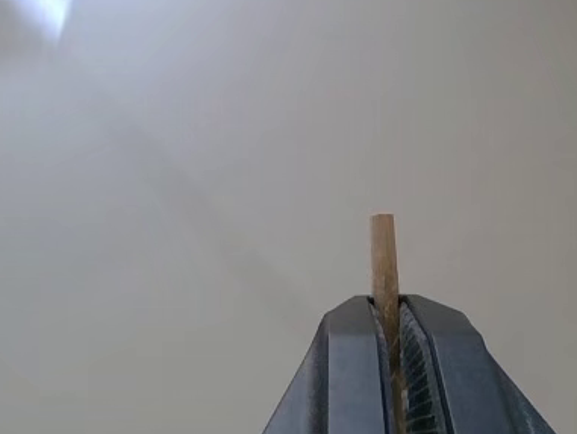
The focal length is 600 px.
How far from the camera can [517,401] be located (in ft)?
0.223

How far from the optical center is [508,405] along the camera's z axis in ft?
0.218

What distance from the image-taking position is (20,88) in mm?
231

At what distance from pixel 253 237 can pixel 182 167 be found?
0.038 metres

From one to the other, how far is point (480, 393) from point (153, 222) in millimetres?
163

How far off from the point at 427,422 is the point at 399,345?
0.021 meters

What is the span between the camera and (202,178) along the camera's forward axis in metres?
0.230

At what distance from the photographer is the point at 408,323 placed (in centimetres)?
8.7

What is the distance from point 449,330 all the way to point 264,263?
14.0cm

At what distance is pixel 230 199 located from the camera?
0.228 m

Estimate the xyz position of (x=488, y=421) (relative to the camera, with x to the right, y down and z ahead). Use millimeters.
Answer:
(22, 23, 64)

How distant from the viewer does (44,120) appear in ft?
0.741

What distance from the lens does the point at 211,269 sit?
0.684 feet

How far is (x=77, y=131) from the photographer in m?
0.227

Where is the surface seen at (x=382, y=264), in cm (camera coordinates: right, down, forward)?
(1.9, 1.0, 11.8)

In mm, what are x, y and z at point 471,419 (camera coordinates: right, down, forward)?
(20, 23, 64)
